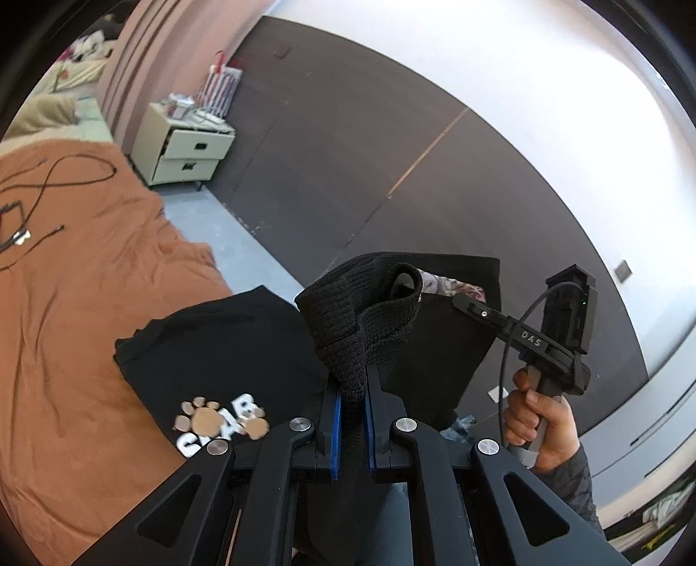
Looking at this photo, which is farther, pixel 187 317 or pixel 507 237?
pixel 507 237

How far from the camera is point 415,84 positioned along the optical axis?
0.787 metres

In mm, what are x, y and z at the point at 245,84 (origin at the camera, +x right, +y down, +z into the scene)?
(-535, -1133, 990)

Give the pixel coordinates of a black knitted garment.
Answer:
(360, 322)

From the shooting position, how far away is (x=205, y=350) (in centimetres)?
29.6

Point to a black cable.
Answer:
(47,183)

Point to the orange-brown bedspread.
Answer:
[78, 304]

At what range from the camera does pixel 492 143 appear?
77.7 centimetres

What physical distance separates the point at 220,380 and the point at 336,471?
268 mm

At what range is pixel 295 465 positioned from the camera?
6.4 centimetres

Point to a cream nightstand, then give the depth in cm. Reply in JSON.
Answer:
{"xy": [187, 152], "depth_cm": 93.6}

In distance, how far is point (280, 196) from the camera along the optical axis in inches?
46.45

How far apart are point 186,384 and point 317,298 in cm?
25.3

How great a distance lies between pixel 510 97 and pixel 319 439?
3.935 ft

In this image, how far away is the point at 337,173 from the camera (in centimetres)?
105.1

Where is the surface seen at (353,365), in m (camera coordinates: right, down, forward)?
(0.002, 0.025, 0.099)

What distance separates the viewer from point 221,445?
6.4 centimetres

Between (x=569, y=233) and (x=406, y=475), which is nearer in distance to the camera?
(x=406, y=475)

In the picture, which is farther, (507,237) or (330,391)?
(507,237)

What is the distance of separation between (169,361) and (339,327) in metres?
0.264

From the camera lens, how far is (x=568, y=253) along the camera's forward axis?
796mm
